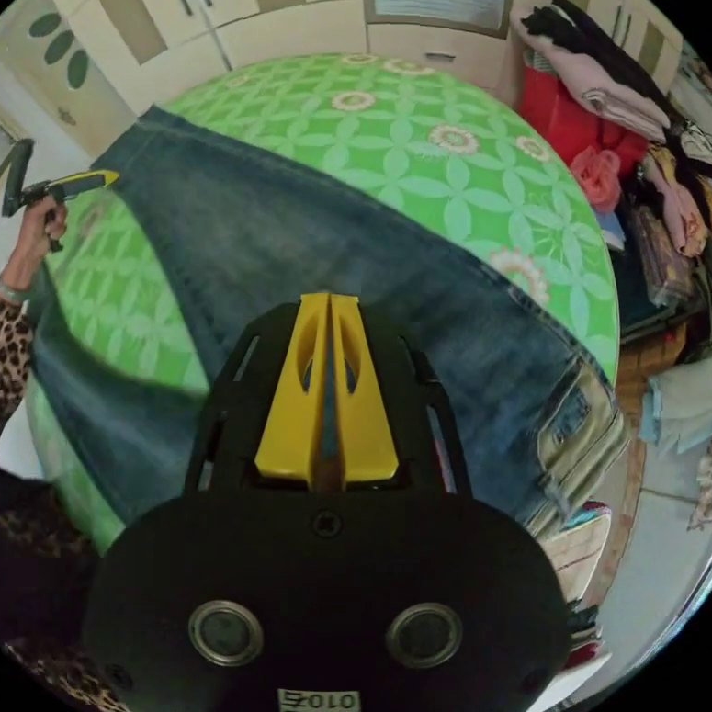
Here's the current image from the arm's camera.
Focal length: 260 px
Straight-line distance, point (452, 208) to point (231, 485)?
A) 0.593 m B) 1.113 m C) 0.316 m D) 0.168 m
C) 0.316 m
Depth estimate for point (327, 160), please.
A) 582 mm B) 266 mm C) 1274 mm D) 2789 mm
B) 266 mm
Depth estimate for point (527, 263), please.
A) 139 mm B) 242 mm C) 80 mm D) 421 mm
B) 242 mm
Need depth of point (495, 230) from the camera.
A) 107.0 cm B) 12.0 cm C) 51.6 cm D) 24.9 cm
D) 24.9 cm
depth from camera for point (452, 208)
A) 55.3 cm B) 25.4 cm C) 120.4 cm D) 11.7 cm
B) 25.4 cm
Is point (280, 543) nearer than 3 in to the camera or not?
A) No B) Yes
B) Yes
